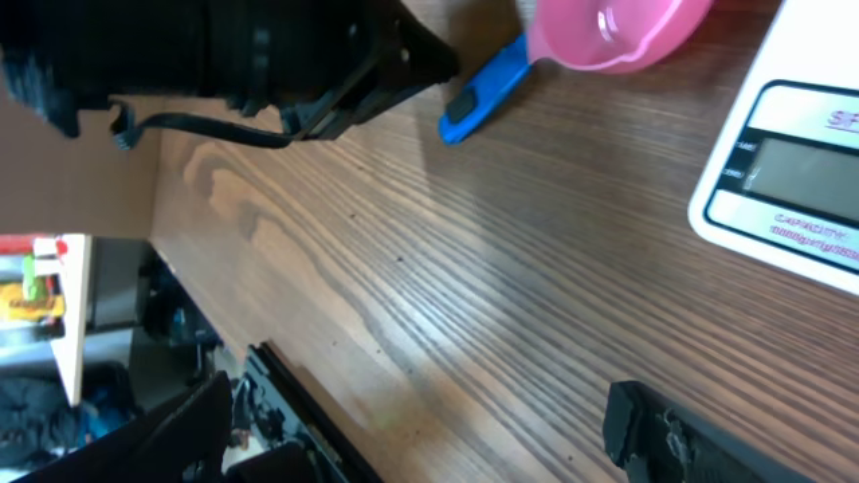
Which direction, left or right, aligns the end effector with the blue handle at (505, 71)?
right

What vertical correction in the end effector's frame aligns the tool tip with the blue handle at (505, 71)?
up: 57 millimetres

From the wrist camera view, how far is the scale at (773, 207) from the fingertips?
151 millimetres

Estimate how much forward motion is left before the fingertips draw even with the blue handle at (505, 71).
185 millimetres

